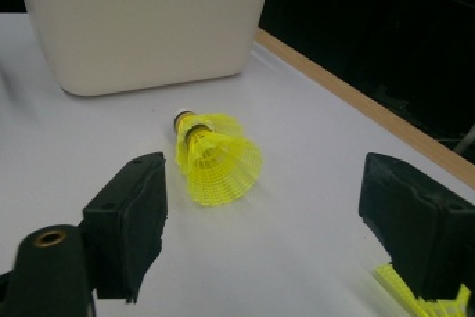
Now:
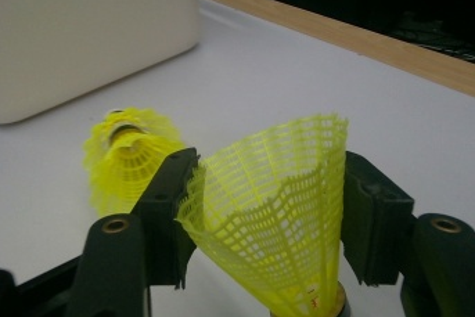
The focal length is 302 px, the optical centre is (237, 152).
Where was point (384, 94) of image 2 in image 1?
[381, 150]
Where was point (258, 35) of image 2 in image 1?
[287, 78]
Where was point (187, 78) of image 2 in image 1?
[232, 98]
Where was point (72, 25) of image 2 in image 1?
[164, 34]
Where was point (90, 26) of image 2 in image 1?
[175, 38]
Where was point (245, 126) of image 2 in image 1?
[280, 148]
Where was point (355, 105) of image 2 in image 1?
[360, 153]
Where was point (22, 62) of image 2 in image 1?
[117, 51]
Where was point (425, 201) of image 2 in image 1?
hidden
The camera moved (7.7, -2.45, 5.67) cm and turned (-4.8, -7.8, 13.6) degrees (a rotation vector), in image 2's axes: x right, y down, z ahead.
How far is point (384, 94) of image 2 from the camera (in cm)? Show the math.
Same point in image 1: (381, 150)
Lens distortion: small
Without the rotation = (381, 150) rotated by (4.8, 7.8, -13.6) degrees = (428, 82)
Parallax in x = 428 - 384 = 44 px
Pixels from centre = 428 - 237 = 191 px
Depth = (focal length * move right - pixels from centre * move ahead) / parallax = (302 * 7.7 - 191 * 5.67) / 44 = (2325.4 - 1082.97) / 44 = 1242.43 / 44 = 28.2 cm
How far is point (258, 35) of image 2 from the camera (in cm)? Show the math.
Same point in image 1: (287, 78)
Lens distortion: small
Without the rotation = (287, 78) rotated by (4.8, 7.8, -13.6) degrees = (309, 33)
Parallax in x = 309 - 258 = 51 px
Pixels from centre = 309 - 237 = 72 px
Depth = (focal length * move right - pixels from centre * move ahead) / parallax = (302 * 7.7 - 72 * 5.67) / 51 = (2325.4 - 408.24) / 51 = 1917.16 / 51 = 37.6 cm
